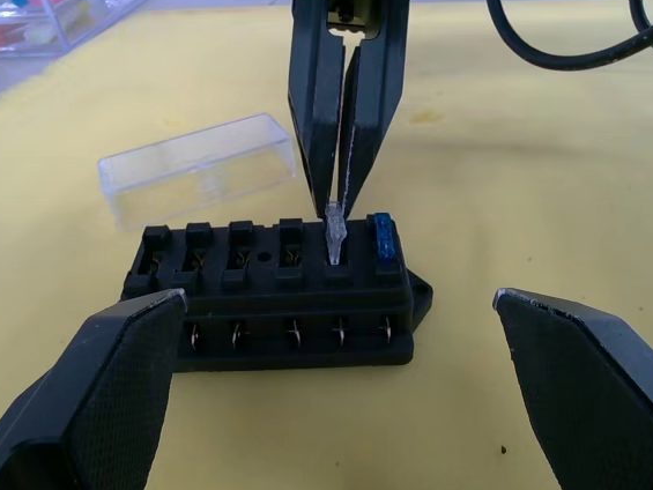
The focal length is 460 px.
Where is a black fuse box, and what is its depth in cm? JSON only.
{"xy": [271, 306], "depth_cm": 13.7}
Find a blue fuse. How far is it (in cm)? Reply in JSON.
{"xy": [384, 223], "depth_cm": 14.4}
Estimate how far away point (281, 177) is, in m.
0.228
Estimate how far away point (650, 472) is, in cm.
6.0
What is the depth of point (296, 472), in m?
0.121
